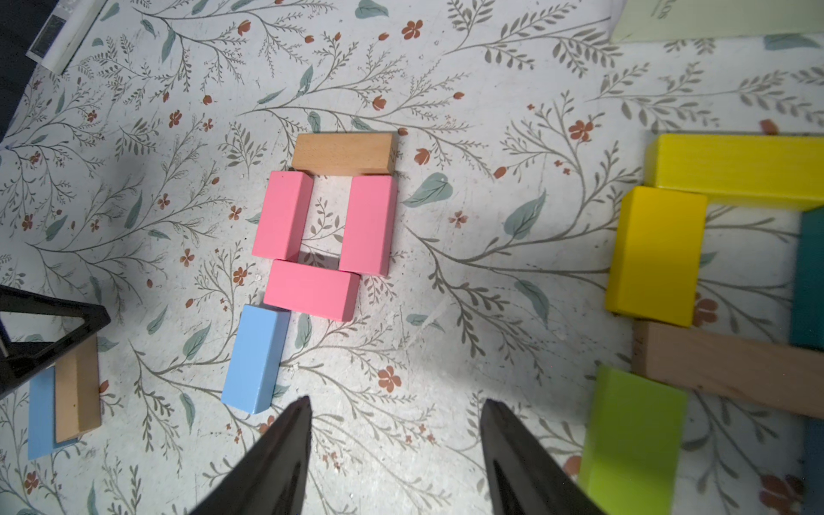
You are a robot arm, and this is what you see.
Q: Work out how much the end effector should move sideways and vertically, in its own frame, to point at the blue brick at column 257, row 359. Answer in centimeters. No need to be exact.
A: Left 9cm / down 5cm
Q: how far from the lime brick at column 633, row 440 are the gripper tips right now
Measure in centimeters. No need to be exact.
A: 11cm
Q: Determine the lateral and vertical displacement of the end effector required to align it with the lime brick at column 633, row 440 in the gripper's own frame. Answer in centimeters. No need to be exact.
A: Right 10cm / down 4cm
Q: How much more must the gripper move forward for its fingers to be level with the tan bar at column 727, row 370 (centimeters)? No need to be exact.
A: 3cm
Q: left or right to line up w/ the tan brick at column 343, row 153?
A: Left
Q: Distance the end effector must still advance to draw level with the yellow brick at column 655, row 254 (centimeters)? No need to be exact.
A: 6cm
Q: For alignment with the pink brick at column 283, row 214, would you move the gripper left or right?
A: Left
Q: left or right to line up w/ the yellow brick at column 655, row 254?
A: Right
